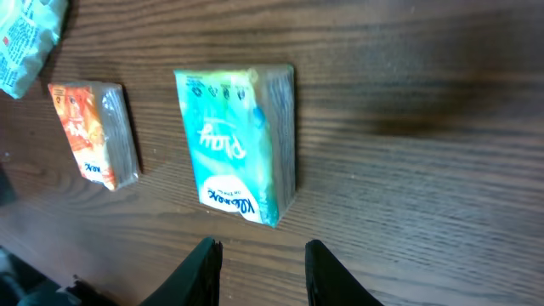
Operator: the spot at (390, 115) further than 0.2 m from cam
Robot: no
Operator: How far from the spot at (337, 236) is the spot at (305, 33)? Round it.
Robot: 0.10 m
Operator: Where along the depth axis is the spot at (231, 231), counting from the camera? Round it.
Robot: 0.19 m
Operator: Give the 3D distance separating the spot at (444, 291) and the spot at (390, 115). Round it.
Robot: 0.09 m
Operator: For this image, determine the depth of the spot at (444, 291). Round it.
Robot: 0.13 m
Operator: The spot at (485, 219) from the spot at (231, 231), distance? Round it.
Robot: 0.14 m
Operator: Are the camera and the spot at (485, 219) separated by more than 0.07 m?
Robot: yes
